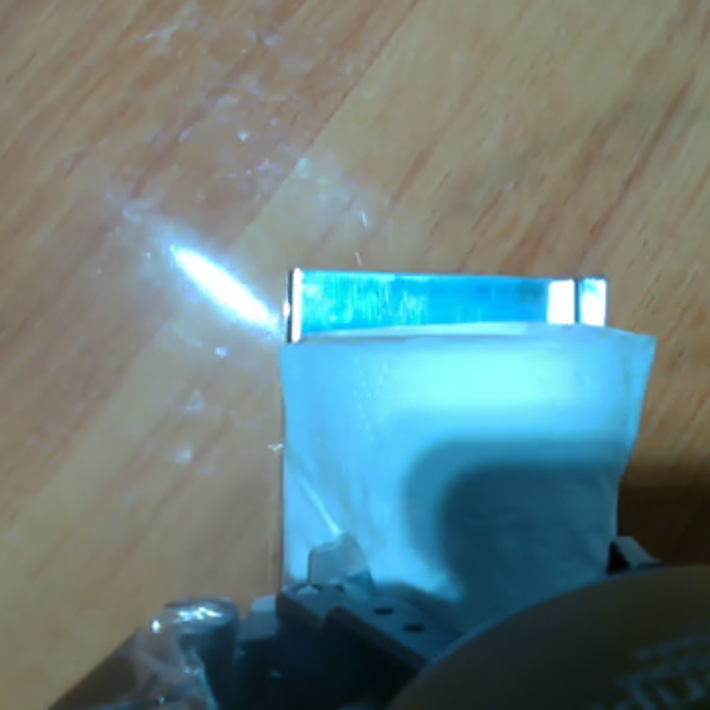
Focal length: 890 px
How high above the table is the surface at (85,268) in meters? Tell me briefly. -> Its height is 0.000 metres.
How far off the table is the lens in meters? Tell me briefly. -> It's 0.299 metres up.
